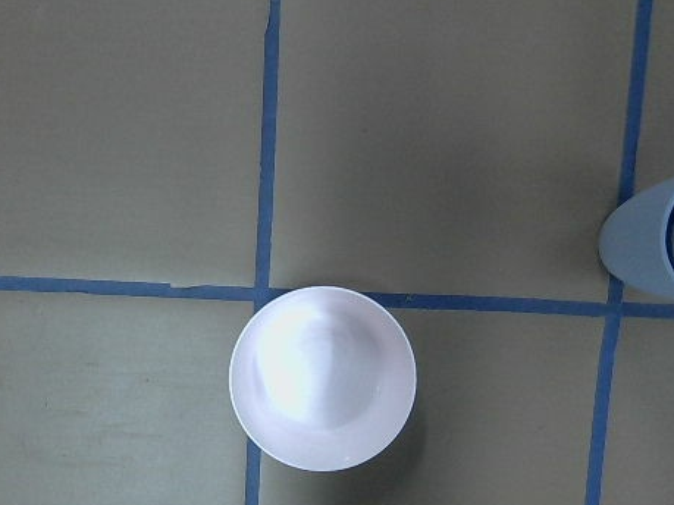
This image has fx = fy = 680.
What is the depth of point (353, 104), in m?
0.451
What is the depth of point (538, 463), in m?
0.472
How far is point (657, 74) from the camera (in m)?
0.439
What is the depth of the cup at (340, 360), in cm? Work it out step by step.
Physical size ≈ 12.1 cm
Edges: (257, 444), (388, 313)
Size in the image = √((388 - 257)² + (444 - 313)²) = 185 px
Distance = focal length × physical size / size in the image = 680 × 12.1 / 185 = 44.5 cm
